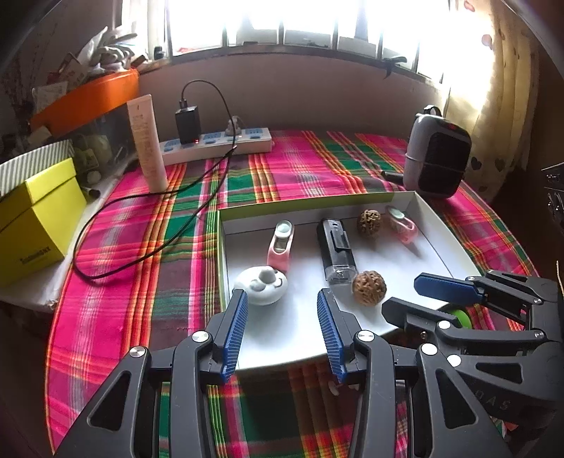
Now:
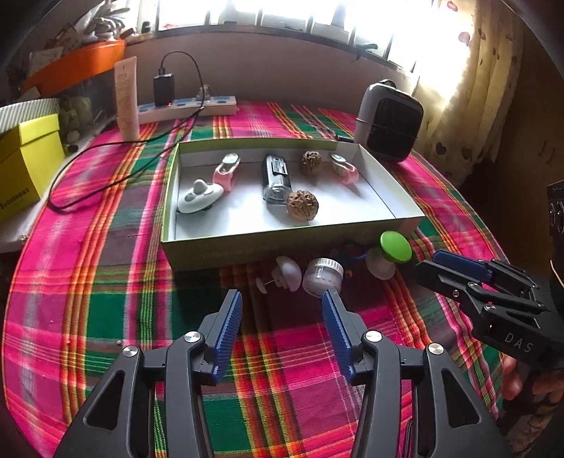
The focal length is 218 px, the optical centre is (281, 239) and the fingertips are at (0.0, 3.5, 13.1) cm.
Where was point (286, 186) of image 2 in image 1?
[351, 265]
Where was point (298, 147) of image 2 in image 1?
[353, 203]
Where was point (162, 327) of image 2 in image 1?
[234, 432]
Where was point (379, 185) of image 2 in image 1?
[436, 239]
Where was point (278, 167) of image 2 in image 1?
[339, 238]
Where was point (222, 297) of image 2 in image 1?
[295, 399]
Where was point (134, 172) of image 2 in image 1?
[169, 239]
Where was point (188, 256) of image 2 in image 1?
[259, 372]
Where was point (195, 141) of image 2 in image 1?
[237, 203]
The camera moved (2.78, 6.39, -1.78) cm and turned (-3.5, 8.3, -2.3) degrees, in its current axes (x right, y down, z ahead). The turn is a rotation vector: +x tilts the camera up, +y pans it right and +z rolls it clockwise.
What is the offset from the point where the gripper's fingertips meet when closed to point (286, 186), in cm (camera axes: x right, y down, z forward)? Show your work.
Same point in image 1: (351, 265)
Lens distortion: small
Corrected for the turn = (351, 265) rotated by (3.5, -8.3, 2.3) degrees = (316, 253)
Shift in y = 253 − 186 = 67 px
Pixels from centre = 253 − 239 = 14 px
Depth = (focal length × move down − pixels from centre × move ahead) / shift = (218 × 6.39 − 14 × (-1.78)) / 67 = (1393.02 − (-24.92)) / 67 = 1417.94 / 67 = 21.2 cm
Right of the camera = (x − centre x) × depth / focal length = (286 − 281) × 21.2 / 218 = 0.5 cm
Down from the camera = (y − centre y) × depth / focal length = (186 − 239) × 21.2 / 218 = -5.2 cm
From the fingertips = (right, down, depth) − fingertips = (0.5, -5.2, 21.2) − (0.0, 3.5, 13.1) = (0.5, -8.7, 8.1) cm
If I closed now, would that point be between the fingertips? no
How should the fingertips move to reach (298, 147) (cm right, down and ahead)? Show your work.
Same point in image 1: (353, 203)
Lens distortion: too large to triangulate
Depth ≈ 25.5 cm
Right of the camera ≈ 2.0 cm
Down from the camera ≈ -11.6 cm
From the fingertips = (right, down, depth) − fingertips = (2.0, -11.6, 25.5) − (0.0, 3.5, 13.1) = (2.0, -15.1, 12.4) cm
If I closed now, would that point be between the fingertips? no
